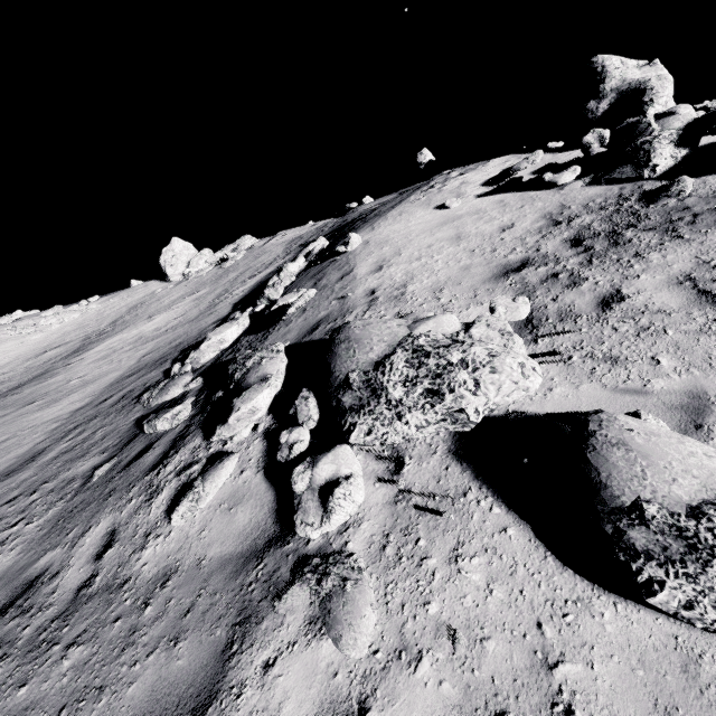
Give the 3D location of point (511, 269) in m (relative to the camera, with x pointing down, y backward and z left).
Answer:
(-1.71, -6.88, -2.95)

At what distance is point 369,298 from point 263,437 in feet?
11.7

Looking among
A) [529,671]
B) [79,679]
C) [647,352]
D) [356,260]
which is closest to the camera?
[529,671]

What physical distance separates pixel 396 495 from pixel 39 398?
16.7 meters

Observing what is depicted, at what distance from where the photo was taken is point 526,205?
962cm

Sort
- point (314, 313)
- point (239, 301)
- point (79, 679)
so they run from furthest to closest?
point (239, 301)
point (314, 313)
point (79, 679)

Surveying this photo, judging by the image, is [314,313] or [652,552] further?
[314,313]

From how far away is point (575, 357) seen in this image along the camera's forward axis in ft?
14.9

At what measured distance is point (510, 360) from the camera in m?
3.64

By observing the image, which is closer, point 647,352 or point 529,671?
point 529,671

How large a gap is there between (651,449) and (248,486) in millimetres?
4293

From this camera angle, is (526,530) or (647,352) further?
(647,352)

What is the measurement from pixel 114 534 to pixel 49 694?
182 cm

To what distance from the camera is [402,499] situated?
377 cm

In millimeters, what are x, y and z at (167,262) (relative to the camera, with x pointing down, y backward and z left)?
(-8016, -30000, 15984)

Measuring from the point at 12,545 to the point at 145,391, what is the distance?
4.86 m

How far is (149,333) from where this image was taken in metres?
18.0

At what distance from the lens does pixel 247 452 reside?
518cm

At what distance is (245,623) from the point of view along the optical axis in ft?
10.5

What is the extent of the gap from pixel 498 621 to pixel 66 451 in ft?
32.9

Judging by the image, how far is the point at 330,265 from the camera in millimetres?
10891

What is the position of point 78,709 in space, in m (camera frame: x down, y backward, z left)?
(3.05, -3.11, 2.42)

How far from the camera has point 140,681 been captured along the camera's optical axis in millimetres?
3113
